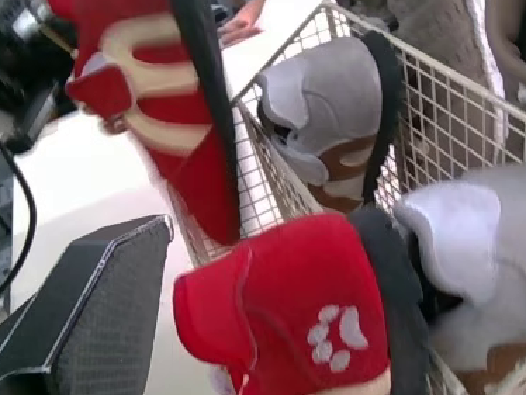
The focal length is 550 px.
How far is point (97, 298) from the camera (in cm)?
7.0
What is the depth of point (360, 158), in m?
0.285
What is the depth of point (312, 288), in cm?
14.4
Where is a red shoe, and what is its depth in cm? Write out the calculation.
Location: (149, 63)
Edge pixels: (93, 110), (224, 83)
Size in the image = sqrt((224 - 93)^2 + (110 - 83)^2) = 134 px
True size: about 5.8 cm
Depth = focal length * true size / size in the image = 550 * 5.8 / 134 = 23.8 cm
